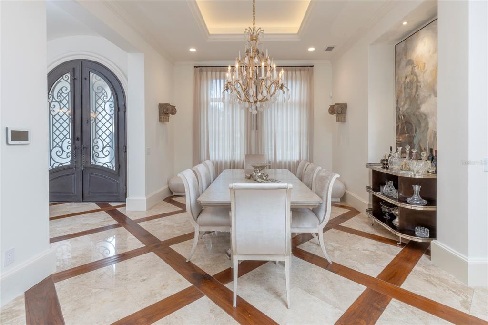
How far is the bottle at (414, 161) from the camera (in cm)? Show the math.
Edge pixels: (413, 149), (414, 174)
Physical size ≈ 32.2 cm
Apparent size = √((414 - 413)² + (174 - 149)²) = 25 px
Focal length ≈ 220 px
Depth = focal length · physical size / apparent size = 220 · 32.2 / 25 = 283.4 cm
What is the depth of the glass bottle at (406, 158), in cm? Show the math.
Edge pixels: (407, 144), (406, 170)
Physical size ≈ 35.0 cm
Apparent size = √((407 - 406)² + (170 - 144)²) = 26 px
Depth = focal length · physical size / apparent size = 220 · 35.0 / 26 = 296.2 cm
